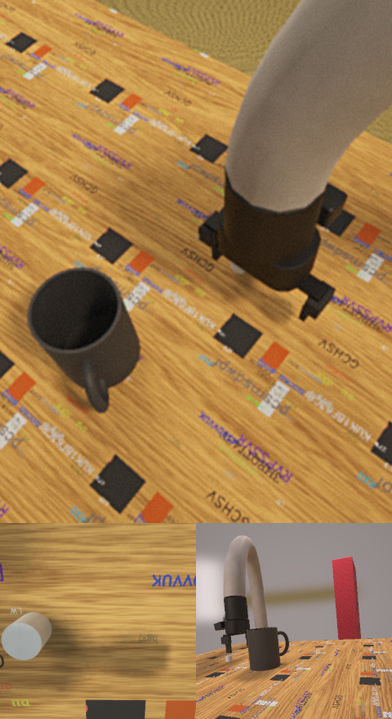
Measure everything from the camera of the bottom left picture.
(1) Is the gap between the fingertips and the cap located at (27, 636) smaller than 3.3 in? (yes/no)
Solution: yes
